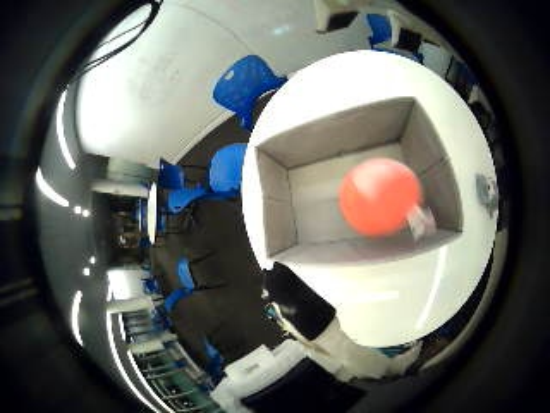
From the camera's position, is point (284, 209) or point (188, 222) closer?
point (284, 209)

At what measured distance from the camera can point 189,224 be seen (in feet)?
7.657

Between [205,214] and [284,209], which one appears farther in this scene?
[205,214]

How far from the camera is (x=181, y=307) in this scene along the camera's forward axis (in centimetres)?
255.7

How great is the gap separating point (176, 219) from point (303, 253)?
11.471 ft

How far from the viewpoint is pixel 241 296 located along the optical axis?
4.939 ft

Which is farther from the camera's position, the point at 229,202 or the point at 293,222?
the point at 229,202

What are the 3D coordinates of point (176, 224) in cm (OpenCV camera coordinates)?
(-237.7, 51.0, 269.3)

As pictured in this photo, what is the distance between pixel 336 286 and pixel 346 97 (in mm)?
563

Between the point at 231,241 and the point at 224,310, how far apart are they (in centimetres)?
125.6

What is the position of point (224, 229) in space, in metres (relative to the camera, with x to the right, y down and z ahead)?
(-0.698, 0.372, 1.772)

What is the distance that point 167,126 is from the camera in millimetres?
1797

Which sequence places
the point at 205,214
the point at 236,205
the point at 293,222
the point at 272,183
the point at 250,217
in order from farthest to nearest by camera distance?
1. the point at 205,214
2. the point at 236,205
3. the point at 250,217
4. the point at 293,222
5. the point at 272,183

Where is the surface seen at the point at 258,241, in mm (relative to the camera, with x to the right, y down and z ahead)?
(-48, 127, 423)

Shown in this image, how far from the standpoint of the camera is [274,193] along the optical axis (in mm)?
274

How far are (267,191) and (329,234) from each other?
185mm

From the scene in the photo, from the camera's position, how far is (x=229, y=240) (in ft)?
5.566

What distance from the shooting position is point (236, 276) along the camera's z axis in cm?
157.6

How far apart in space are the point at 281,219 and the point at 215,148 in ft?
7.598

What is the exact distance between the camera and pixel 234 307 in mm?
1550

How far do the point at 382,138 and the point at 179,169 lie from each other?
2061 mm

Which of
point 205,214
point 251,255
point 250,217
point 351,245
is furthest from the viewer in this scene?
point 205,214

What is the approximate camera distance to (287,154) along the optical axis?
0.293 m
